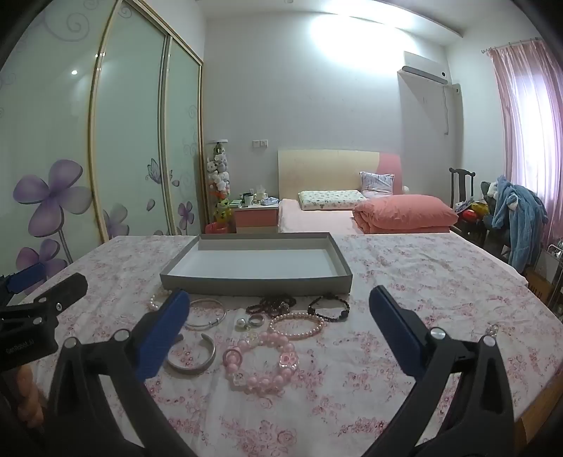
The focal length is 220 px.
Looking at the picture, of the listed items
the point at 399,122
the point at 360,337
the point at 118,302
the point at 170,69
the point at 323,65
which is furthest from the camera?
the point at 399,122

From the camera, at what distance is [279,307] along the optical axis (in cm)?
30.0

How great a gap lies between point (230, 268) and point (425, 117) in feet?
10.057

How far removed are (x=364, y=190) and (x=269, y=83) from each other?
1.650 meters

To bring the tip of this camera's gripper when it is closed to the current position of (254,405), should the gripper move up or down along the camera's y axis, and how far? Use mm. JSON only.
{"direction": "down", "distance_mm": 133}

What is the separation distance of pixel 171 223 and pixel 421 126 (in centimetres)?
308.3

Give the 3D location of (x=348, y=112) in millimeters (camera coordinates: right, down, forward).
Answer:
(796, -1358, 2163)

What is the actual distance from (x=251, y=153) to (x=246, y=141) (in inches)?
6.17

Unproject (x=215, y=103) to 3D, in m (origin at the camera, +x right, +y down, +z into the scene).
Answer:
(-0.766, -1.484, 2.147)

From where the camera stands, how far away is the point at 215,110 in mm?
2175

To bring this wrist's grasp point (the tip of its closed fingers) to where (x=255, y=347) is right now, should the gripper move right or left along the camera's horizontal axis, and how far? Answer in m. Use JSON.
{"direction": "left", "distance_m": 0.032}

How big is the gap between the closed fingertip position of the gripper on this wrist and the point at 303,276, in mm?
267

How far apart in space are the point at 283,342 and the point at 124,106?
1527 millimetres

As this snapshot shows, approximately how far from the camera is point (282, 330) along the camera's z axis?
0.862ft

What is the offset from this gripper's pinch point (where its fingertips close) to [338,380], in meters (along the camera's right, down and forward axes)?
(0.060, 0.122, 0.051)

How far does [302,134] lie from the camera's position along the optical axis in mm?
2263

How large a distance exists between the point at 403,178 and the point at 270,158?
65.70 inches

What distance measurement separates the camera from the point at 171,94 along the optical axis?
4.793ft

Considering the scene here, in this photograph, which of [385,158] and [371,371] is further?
[385,158]

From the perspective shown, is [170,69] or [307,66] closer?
[170,69]

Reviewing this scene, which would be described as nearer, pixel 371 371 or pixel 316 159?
pixel 371 371

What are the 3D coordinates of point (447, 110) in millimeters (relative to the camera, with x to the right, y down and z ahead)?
(2384, -1693, 2032)

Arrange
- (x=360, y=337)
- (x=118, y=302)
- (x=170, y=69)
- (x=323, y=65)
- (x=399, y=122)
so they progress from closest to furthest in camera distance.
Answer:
(x=360, y=337)
(x=118, y=302)
(x=170, y=69)
(x=323, y=65)
(x=399, y=122)

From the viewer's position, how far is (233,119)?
7.259 ft

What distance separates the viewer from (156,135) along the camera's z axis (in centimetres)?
138.1

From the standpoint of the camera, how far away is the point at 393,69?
1.930m

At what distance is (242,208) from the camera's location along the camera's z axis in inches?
85.74
